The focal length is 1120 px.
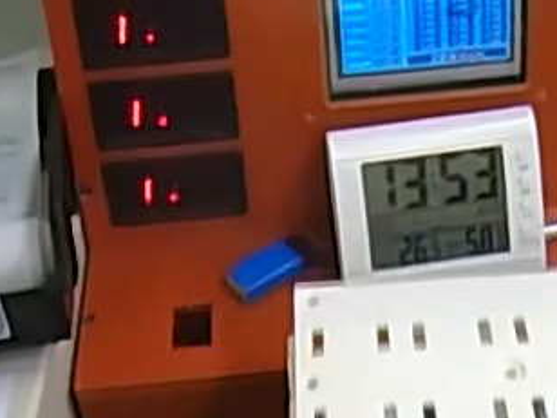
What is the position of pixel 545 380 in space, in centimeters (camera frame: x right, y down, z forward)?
(10.6, 6.8, 45.3)

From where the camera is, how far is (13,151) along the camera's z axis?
0.62 metres

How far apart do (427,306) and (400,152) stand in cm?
12.3

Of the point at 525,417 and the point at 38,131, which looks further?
the point at 38,131

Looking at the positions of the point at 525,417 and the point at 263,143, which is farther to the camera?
the point at 263,143

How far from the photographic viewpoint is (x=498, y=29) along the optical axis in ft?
1.98

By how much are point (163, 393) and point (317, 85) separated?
0.602 feet

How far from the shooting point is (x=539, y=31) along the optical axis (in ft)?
1.98

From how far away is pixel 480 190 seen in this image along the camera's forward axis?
0.60 metres

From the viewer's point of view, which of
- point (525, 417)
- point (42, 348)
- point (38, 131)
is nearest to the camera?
point (525, 417)

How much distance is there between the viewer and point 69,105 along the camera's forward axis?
2.023 ft

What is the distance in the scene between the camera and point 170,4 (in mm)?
583

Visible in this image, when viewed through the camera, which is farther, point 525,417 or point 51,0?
point 51,0

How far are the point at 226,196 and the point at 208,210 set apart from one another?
0.01m

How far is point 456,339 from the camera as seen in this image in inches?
18.63

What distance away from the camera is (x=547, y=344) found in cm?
46.7

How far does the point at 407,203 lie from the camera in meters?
0.60

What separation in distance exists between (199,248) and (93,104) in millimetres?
102

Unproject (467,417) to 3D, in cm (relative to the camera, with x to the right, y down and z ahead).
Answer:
(7.3, 8.0, 44.3)

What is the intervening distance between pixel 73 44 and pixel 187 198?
11.3 cm

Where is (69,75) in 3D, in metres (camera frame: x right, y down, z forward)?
(-0.113, -0.073, 0.607)

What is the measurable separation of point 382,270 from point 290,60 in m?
0.12

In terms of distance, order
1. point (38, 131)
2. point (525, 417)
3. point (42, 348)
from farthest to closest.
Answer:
point (38, 131) > point (42, 348) > point (525, 417)
